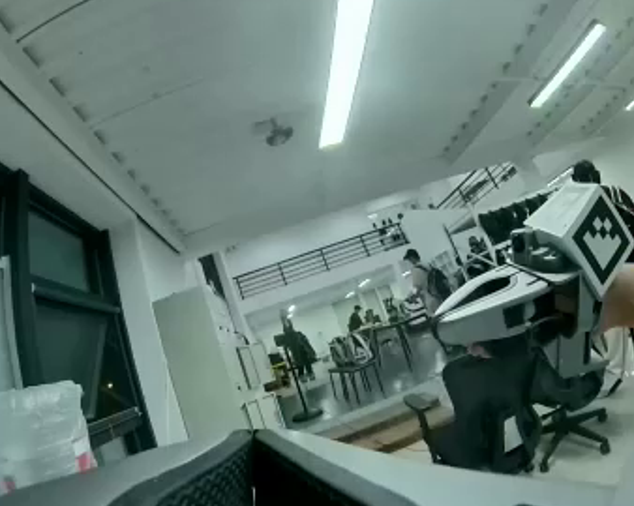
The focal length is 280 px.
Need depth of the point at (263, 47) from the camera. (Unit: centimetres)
152.5 centimetres
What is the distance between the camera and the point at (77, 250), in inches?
64.7 inches
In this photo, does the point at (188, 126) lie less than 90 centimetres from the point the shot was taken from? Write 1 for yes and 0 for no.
0
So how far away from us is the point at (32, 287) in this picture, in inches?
35.6 inches
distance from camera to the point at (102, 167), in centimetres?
151.5 centimetres
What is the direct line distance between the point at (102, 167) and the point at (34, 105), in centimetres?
65.0 centimetres
